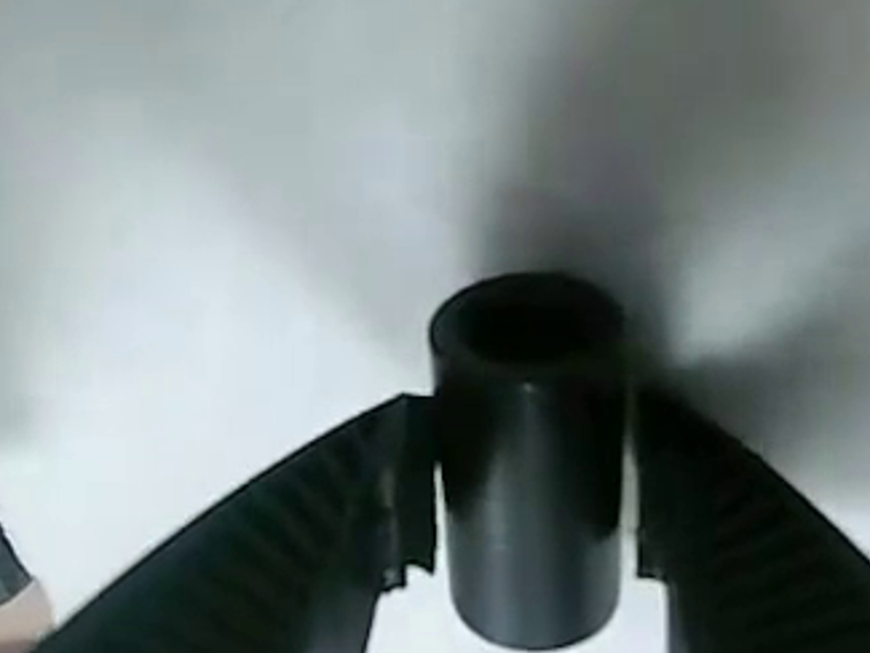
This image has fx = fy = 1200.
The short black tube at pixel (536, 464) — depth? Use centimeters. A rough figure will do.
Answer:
12 centimeters
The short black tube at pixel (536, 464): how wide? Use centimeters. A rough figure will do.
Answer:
2 centimeters
